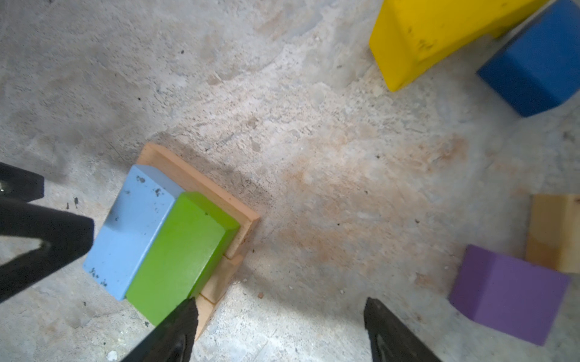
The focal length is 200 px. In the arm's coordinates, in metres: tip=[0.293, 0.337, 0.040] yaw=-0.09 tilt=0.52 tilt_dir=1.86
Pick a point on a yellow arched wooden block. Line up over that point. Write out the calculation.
Yellow arched wooden block: at (421, 29)
Spot straight below the gripper: (285, 289)
Error right in the image ~ 0.057 m
Error up in the image ~ 0.109 m
Image right, in the arm's axes = (cos(yaw), sin(yaw)) = (cos(-0.09), sin(-0.09)) = (0.996, -0.090)
Image up, in the arm's axes = (-sin(yaw), cos(yaw)) = (0.090, 0.996)
Move = error right * image right + error up * image up = 0.057 * (0.996, -0.090) + 0.109 * (0.090, 0.996) = (0.067, 0.103) m
Goal = tip + move = (0.293, 0.337) + (0.067, 0.103) = (0.360, 0.440) m
Length of the move = sqrt(0.067**2 + 0.103**2) = 0.123 m
Lined up before the move (within 0.02 m)? 0.123 >= 0.02, so no
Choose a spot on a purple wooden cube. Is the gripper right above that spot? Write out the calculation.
Purple wooden cube: at (508, 293)
Spot straight below the gripper: (285, 289)
Error right in the image ~ 0.097 m
Error up in the image ~ 0.012 m
Image right, in the arm's axes = (cos(yaw), sin(yaw)) = (cos(-0.09), sin(-0.09)) = (0.996, -0.090)
Image up, in the arm's axes = (-sin(yaw), cos(yaw)) = (0.090, 0.996)
Move = error right * image right + error up * image up = 0.097 * (0.996, -0.090) + 0.012 * (0.090, 0.996) = (0.098, 0.003) m
Goal = tip + move = (0.293, 0.337) + (0.098, 0.003) = (0.391, 0.340) m
Length of the move = sqrt(0.098**2 + 0.003**2) = 0.098 m
Lined up (within 0.02 m)? 0.098 >= 0.02, so no
